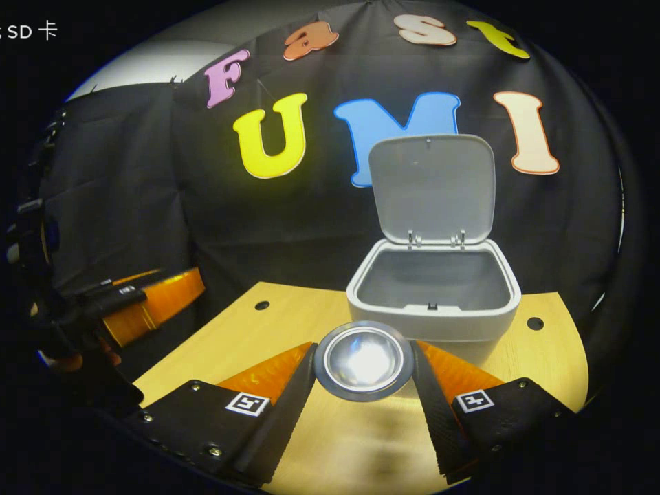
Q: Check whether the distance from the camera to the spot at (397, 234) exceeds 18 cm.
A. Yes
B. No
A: A.
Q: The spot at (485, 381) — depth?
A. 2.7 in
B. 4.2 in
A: A.
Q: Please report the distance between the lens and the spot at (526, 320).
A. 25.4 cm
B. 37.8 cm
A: B.
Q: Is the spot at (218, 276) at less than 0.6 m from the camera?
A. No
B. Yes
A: A.
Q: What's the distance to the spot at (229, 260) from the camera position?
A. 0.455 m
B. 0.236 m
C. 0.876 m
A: C.
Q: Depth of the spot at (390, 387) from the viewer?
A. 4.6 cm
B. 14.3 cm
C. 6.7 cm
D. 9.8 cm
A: D.
